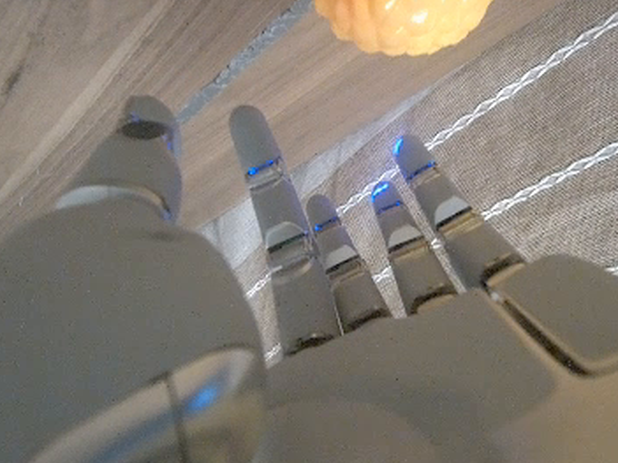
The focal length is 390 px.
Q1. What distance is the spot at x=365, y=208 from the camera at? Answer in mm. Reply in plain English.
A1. From where the picture was taken, the spot at x=365, y=208 is about 550 mm away.

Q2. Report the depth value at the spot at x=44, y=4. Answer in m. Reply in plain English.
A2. The spot at x=44, y=4 lies at roughly 0.210 m from the camera.

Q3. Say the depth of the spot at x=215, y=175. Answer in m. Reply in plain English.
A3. The estimated depth of the spot at x=215, y=175 from the camera is 0.516 m.

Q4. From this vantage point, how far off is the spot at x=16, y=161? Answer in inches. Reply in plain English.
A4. The spot at x=16, y=161 appears at a camera distance of 13.3 in.

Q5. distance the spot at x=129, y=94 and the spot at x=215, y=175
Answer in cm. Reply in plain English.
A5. Measured point to point, the spot at x=129, y=94 and the spot at x=215, y=175 are 21.8 cm apart.

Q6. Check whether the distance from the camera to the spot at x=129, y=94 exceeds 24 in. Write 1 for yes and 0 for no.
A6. 0

